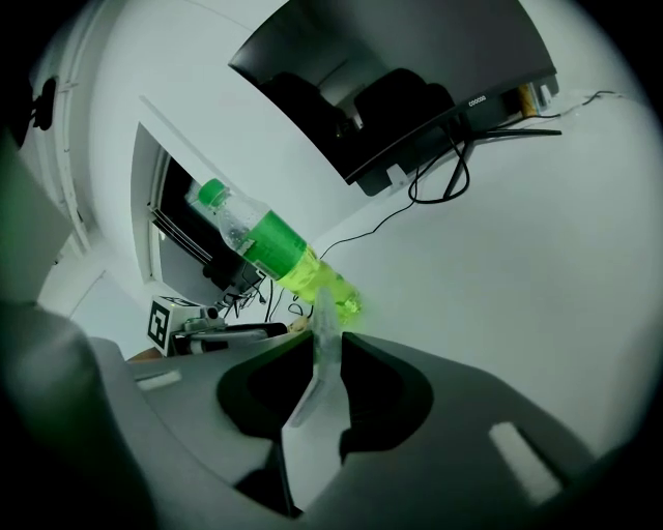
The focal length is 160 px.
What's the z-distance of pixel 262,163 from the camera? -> 0.456 metres
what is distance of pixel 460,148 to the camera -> 0.267 metres
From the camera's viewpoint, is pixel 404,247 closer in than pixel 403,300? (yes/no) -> no
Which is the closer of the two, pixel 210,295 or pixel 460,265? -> pixel 460,265
